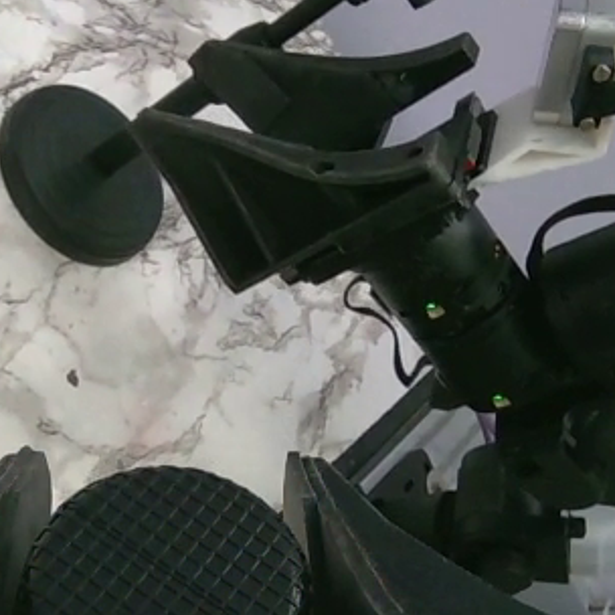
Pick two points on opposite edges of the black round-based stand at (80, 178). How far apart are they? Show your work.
Actual size: about 11.0 cm
Edge pixels: (32, 91), (125, 259)
Size in the image = sqrt((125 - 32)^2 + (259 - 91)^2) = 192 px
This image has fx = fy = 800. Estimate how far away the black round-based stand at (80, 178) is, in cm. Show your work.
Distance from the camera = focal length * actual size / size in the image = 800 * 11.0 / 192 = 45.8 cm
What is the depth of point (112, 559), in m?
0.114
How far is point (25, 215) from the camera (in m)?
0.435
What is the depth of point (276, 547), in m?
0.117
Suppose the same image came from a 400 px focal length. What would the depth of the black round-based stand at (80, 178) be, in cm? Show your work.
Distance from the camera = focal length * actual size / size in the image = 400 * 11.0 / 192 = 22.9 cm
